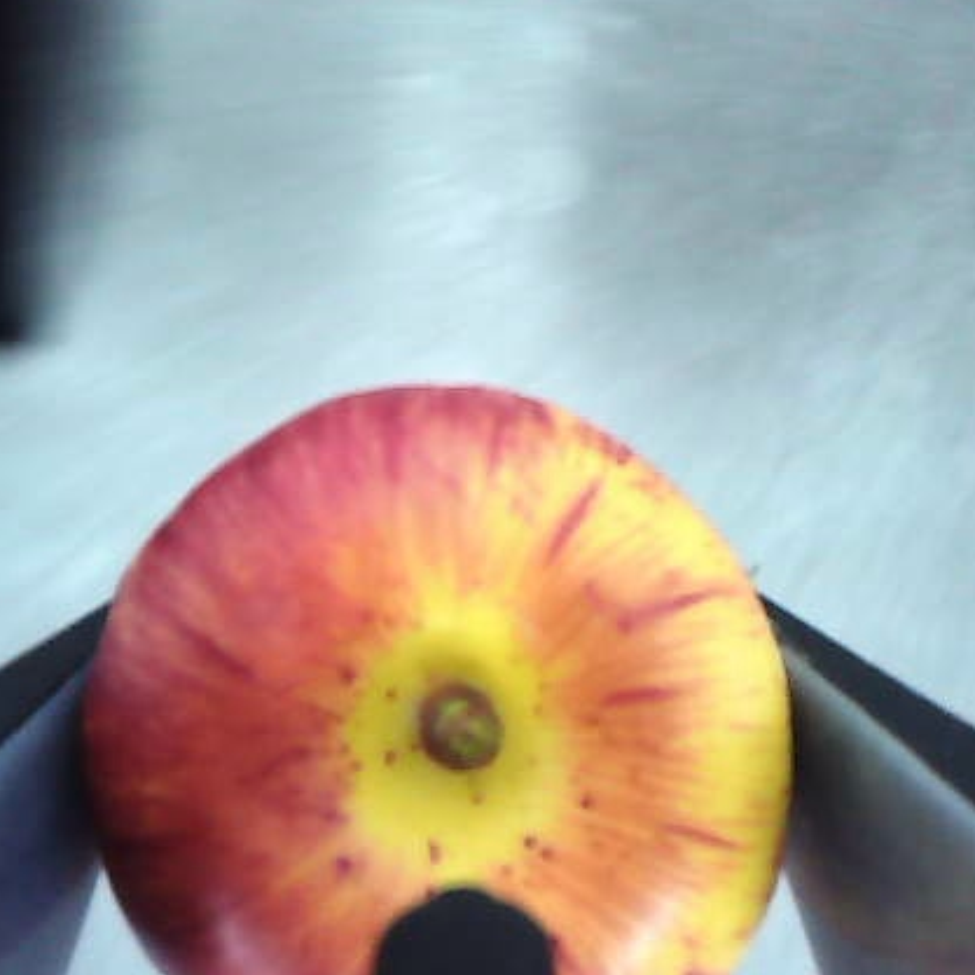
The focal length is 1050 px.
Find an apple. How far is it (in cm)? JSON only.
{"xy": [438, 648], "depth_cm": 9.0}
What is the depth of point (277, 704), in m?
0.089
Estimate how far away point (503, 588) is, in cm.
9.1
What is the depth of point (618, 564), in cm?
9.4
